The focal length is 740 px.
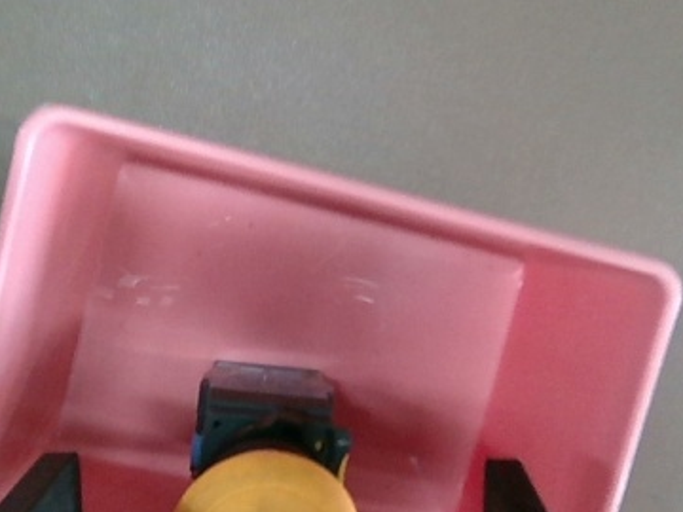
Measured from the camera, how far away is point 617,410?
175 millimetres

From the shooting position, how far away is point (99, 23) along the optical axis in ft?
0.68

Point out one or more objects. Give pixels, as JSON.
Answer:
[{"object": "pink box", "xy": [351, 201]}]

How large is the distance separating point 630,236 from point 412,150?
77 mm

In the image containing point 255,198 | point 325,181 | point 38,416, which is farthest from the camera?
point 255,198

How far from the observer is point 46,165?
0.15 m

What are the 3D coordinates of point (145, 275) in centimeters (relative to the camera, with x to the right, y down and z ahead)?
(-5.8, 0.6, 21.6)

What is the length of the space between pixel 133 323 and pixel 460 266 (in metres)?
0.10

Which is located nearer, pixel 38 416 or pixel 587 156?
pixel 38 416

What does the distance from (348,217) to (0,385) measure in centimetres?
10.6

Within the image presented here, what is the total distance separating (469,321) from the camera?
231 millimetres

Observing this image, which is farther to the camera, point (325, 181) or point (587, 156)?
point (587, 156)

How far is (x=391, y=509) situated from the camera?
237 millimetres

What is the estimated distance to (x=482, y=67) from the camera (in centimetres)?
22.1

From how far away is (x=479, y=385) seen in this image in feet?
0.77

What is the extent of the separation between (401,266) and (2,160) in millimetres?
121

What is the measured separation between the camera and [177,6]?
0.681ft

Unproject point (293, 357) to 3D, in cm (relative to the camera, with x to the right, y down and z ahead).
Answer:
(-1.5, 3.1, 22.6)
